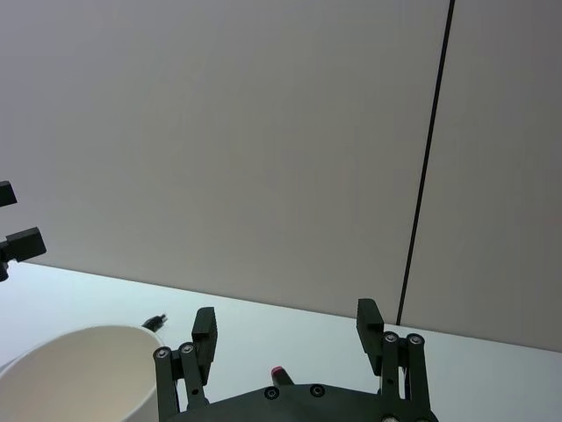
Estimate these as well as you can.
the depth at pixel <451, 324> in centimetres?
About 40.7cm.

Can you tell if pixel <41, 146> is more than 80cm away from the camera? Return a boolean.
False

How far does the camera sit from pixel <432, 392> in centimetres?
About 35.1cm.

